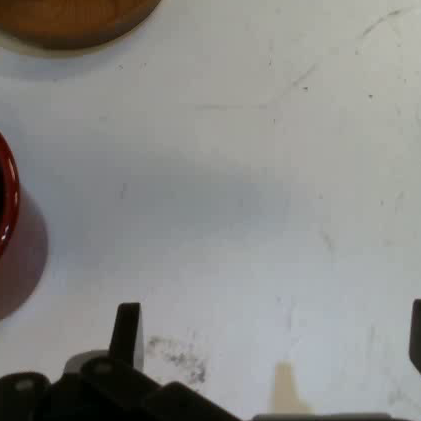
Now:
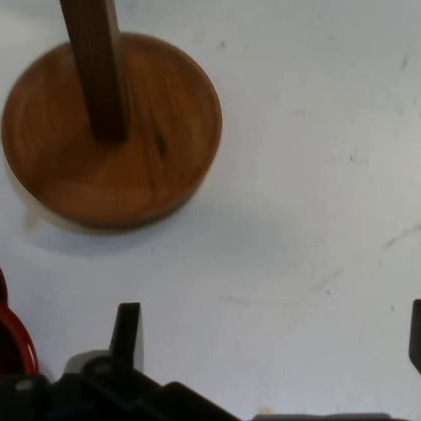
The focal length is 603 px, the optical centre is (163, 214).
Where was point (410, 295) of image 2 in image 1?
[389, 81]
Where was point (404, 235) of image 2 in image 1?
[380, 22]
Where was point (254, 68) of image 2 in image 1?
out of view
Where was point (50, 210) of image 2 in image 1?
[6, 36]
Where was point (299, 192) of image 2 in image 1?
out of view
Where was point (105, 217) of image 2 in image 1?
[67, 33]
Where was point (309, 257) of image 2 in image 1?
[285, 55]
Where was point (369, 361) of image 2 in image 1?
[351, 149]
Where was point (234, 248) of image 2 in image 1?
[207, 55]
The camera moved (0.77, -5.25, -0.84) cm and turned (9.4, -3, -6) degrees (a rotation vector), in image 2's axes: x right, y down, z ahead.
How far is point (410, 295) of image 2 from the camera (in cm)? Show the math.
In image 1: (389, 81)
Lens distortion: small
With the camera's turn undone = (389, 81) rotated by (-9.4, 3, 6) degrees = (429, 206)
Shift in y = 206 - 295 = -89 px
Pixels from centre = 206 - 214 = -8 px
Depth = (focal length * move down - pixels from centre * move ahead) / shift = (603 * (-5.25) - (-8) * (-0.84)) / (-89) = (-3165.75 - 6.72) / (-89) = -3172.47 / (-89) = 35.6 cm
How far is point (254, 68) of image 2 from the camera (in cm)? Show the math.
In image 1: out of view, so can't triangulate
Depth by eye ~ 44.6 cm
